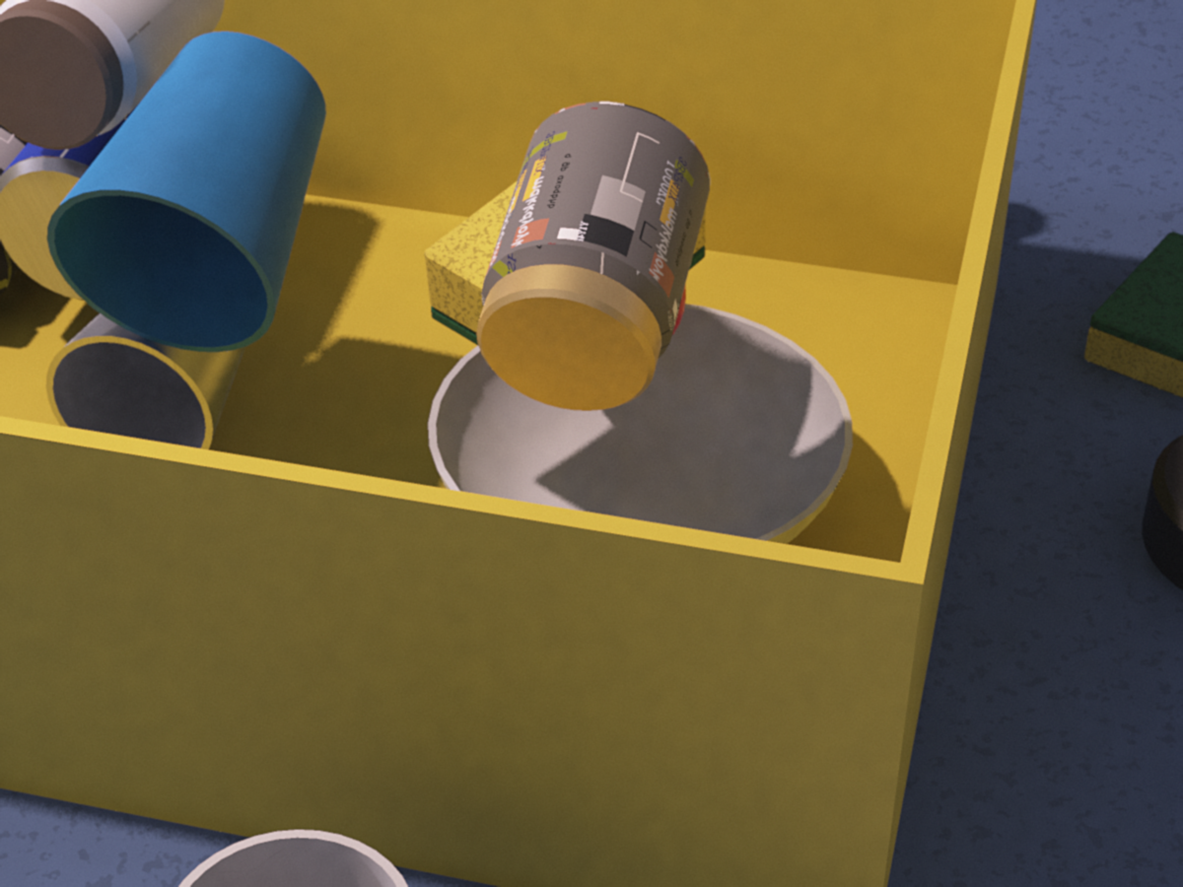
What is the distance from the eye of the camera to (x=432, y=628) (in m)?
0.683

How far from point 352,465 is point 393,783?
0.220m

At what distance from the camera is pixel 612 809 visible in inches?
28.16

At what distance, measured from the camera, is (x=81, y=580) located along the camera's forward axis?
2.327 ft

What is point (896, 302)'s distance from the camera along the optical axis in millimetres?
1017

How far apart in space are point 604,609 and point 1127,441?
36.5cm

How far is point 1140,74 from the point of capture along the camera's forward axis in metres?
1.186

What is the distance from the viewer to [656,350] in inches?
29.55

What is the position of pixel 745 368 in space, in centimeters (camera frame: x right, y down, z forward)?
(6.5, -3.2, 93.4)

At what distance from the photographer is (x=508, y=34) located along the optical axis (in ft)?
3.288

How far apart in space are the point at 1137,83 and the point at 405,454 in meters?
0.488

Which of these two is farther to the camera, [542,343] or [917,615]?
[542,343]

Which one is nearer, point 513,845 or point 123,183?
point 513,845

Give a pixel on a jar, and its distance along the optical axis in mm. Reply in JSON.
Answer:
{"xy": [592, 256], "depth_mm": 740}

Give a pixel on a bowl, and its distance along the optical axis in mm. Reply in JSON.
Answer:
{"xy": [669, 448], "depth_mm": 927}

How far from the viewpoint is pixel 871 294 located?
102.2 cm

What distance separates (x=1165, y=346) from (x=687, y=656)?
0.380 metres

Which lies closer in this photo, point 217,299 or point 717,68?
point 217,299

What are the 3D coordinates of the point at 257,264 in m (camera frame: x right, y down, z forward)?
(-0.124, -0.067, 0.818)
